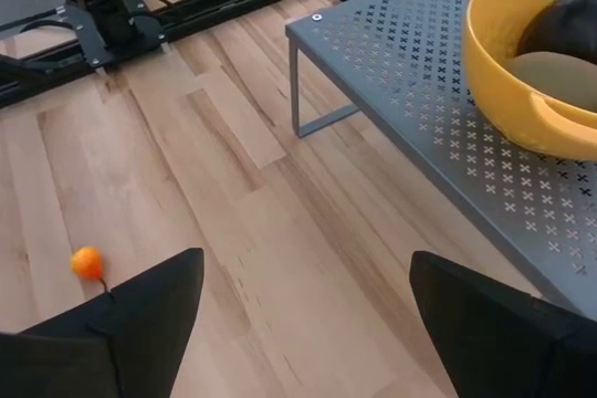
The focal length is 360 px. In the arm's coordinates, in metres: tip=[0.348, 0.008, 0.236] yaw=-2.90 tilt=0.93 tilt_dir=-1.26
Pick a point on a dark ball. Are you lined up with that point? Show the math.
Dark ball: at (583, 27)
Spot straight below the gripper: (316, 371)
Offset right in the image ≈ 0.173 m
Offset up in the image ≈ 0.166 m
Image right, in the arm's axes = (cos(yaw), sin(yaw)) = (cos(-2.90), sin(-2.90)) = (-0.971, -0.239)
Image up, in the arm's axes = (-sin(yaw), cos(yaw)) = (0.239, -0.971)
Move = offset right × image right + offset up × image up = 0.173 × (-0.971, -0.239) + 0.166 × (0.239, -0.971) = (-0.128, -0.203) m
New position = tip + move = (0.348, 0.008) + (-0.128, -0.203) = (0.220, -0.195) m
Length of the move = √((-0.128)² + (-0.203)²) = 0.240 m
Lined up (within 0.02 m)? 0.240 ≥ 0.02, so no
